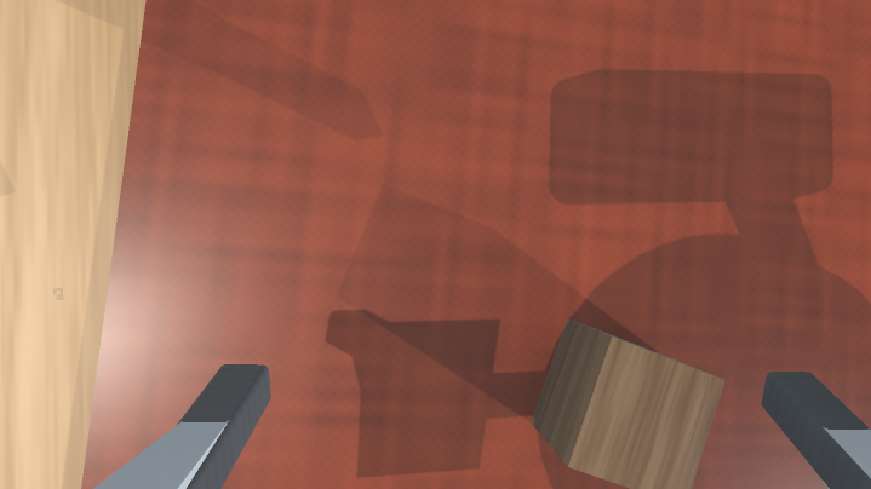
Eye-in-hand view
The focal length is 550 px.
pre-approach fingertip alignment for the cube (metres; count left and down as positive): (-0.02, +0.01)
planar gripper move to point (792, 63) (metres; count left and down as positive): (-0.08, -0.05)
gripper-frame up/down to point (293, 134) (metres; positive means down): -0.04
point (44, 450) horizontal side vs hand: left
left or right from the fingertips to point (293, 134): left
